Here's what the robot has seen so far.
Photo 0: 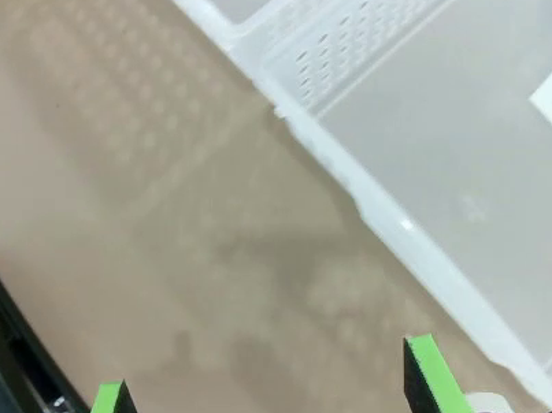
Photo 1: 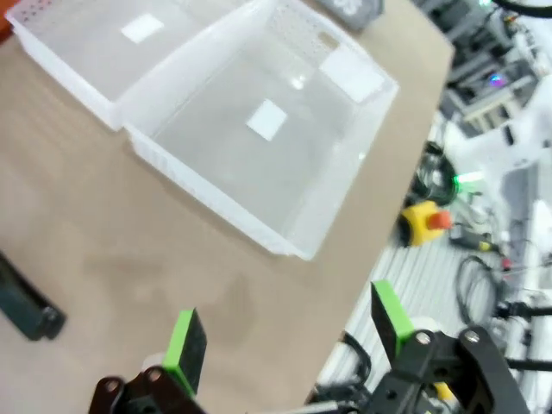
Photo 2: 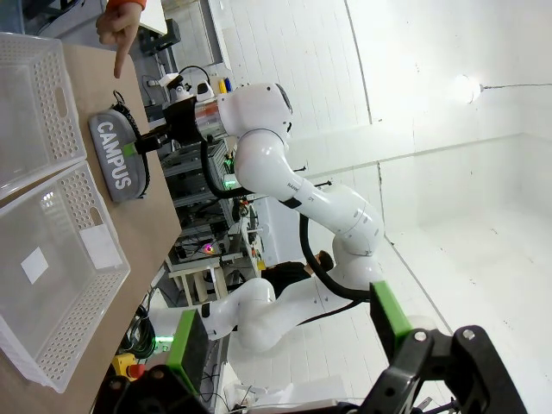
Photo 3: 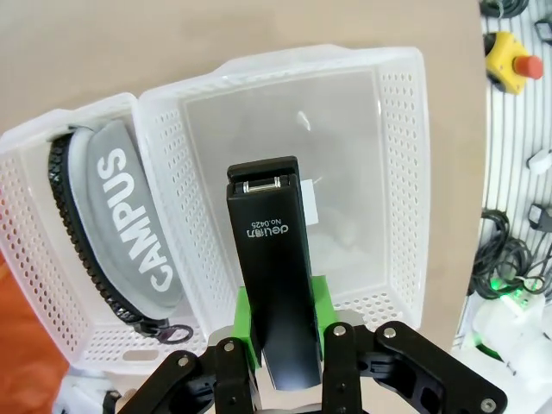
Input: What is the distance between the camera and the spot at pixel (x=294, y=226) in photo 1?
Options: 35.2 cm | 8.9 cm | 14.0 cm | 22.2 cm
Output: 35.2 cm
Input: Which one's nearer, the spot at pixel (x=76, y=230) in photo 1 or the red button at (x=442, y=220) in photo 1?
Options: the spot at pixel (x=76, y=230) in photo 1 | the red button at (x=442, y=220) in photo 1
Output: the spot at pixel (x=76, y=230) in photo 1
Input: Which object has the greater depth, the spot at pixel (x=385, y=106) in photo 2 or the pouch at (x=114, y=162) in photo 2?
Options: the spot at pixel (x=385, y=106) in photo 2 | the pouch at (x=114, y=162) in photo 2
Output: the spot at pixel (x=385, y=106) in photo 2
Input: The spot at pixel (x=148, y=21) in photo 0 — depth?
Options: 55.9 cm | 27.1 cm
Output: 27.1 cm
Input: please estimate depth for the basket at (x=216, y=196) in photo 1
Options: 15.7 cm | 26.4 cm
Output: 26.4 cm
